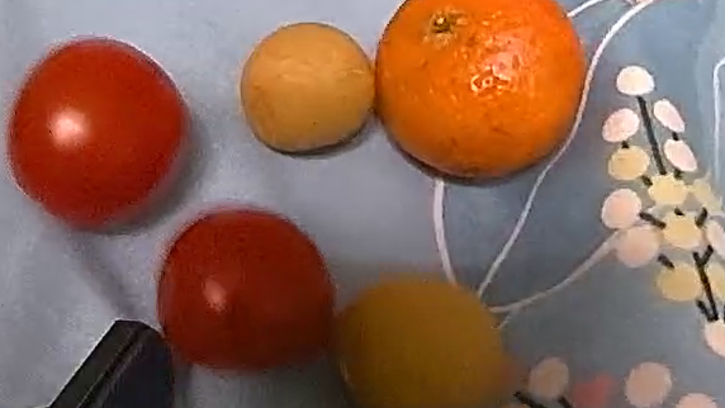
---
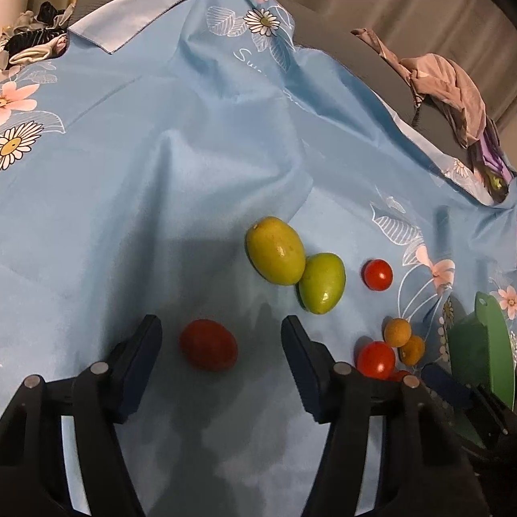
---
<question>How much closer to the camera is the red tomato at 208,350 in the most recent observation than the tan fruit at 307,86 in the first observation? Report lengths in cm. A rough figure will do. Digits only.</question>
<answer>3</answer>
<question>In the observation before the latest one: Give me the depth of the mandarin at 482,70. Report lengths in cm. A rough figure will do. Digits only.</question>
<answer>14</answer>
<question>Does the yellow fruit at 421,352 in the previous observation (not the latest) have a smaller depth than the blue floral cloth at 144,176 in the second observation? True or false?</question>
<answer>true</answer>
